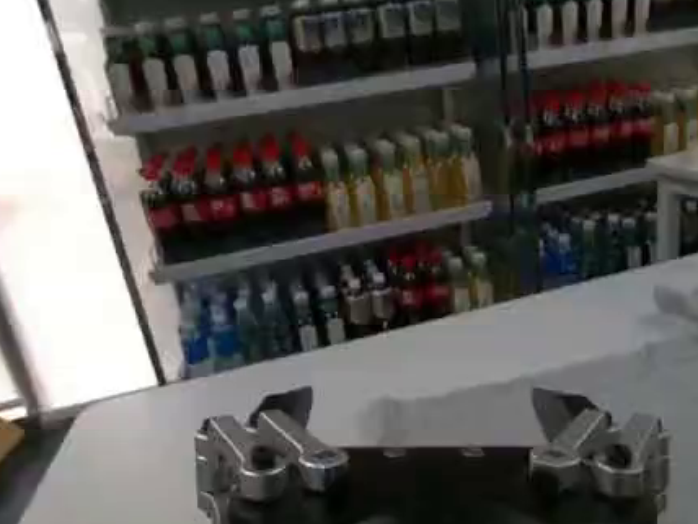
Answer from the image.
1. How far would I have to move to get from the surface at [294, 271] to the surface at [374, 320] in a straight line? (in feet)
1.0 feet
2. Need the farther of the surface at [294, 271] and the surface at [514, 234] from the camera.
the surface at [294, 271]
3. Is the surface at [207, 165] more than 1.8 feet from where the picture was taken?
yes
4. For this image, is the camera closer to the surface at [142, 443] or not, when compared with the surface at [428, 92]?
yes
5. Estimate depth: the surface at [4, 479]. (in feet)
6.0 feet
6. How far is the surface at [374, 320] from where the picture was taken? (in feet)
4.8 feet
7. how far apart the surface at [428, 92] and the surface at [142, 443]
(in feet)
4.7 feet
